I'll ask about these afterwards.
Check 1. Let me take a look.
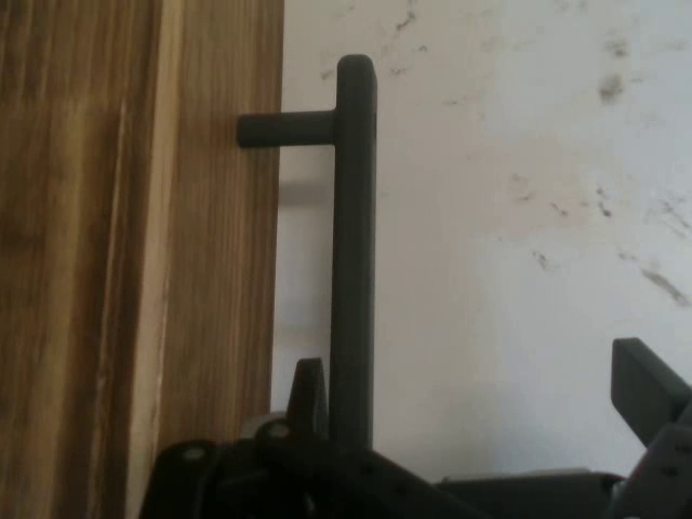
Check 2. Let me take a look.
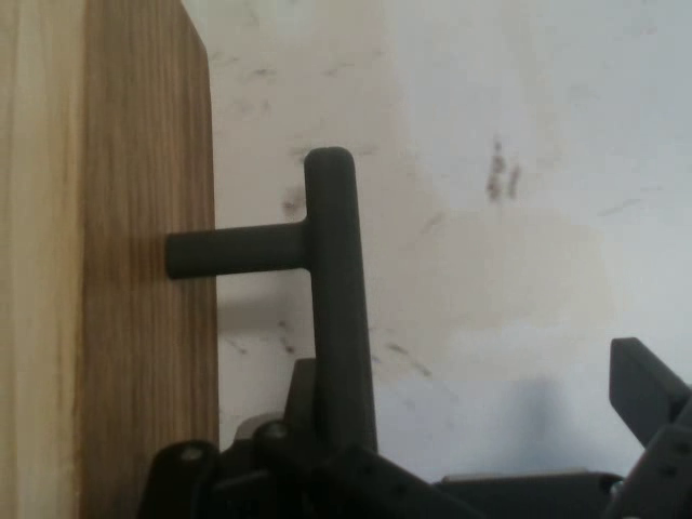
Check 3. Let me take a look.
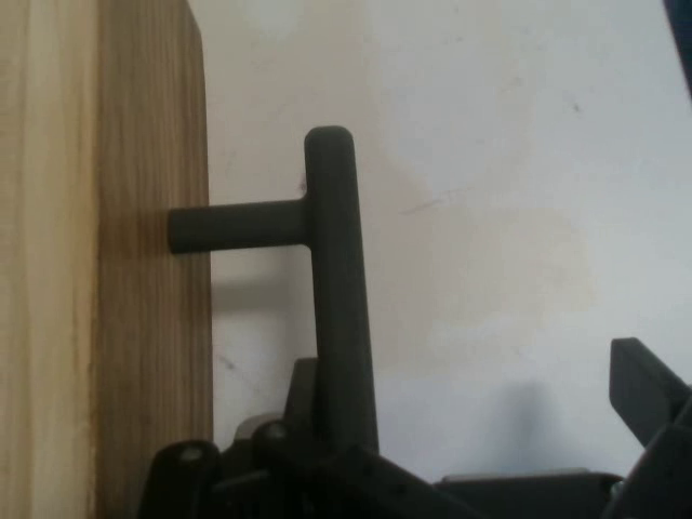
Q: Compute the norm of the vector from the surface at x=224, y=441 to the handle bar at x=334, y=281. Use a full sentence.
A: The surface at x=224, y=441 and the handle bar at x=334, y=281 sit about 101 mm from each other.
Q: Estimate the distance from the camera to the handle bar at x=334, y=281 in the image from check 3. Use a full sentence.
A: From where the picture was taken, the handle bar at x=334, y=281 in the image from check 3 is about 173 mm away.
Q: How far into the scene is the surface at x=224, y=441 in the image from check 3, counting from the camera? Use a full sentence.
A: From the lens, the surface at x=224, y=441 in the image from check 3 is about 241 mm away.
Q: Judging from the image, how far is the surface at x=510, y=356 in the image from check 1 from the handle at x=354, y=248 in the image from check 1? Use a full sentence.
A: The direct distance between the surface at x=510, y=356 in the image from check 1 and the handle at x=354, y=248 in the image from check 1 works out to 95 mm.
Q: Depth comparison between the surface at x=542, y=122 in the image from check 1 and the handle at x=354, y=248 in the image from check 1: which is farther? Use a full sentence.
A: Of the two, the surface at x=542, y=122 in the image from check 1 and the handle at x=354, y=248 in the image from check 1, the farther is the surface at x=542, y=122 in the image from check 1.
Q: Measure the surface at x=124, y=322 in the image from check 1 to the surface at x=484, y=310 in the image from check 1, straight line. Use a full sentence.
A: Between the surface at x=124, y=322 in the image from check 1 and the surface at x=484, y=310 in the image from check 1, the distance is 171 mm.
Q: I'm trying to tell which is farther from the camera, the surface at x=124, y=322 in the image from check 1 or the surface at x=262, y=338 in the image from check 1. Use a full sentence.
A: For the surface at x=124, y=322 in the image from check 1 versus the surface at x=262, y=338 in the image from check 1, the deeper object is the surface at x=262, y=338 in the image from check 1.
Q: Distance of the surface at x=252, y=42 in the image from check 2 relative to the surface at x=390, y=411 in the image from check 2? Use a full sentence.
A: The real-world distance between the surface at x=390, y=411 in the image from check 2 and the surface at x=252, y=42 in the image from check 2 is approximately 160 mm.
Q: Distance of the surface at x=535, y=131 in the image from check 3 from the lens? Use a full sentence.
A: The surface at x=535, y=131 in the image from check 3 has a depth from the camera of 266 mm.
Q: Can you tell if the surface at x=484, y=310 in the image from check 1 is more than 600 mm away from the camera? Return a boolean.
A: false
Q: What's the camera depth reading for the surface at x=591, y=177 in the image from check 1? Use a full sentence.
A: The surface at x=591, y=177 in the image from check 1 is at a depth of 297 mm.
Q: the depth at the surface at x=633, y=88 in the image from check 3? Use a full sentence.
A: The distance from the camera to the surface at x=633, y=88 in the image from check 3 is 271 mm.
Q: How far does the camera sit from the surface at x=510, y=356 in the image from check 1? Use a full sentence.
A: From the lens, the surface at x=510, y=356 in the image from check 1 is about 291 mm away.
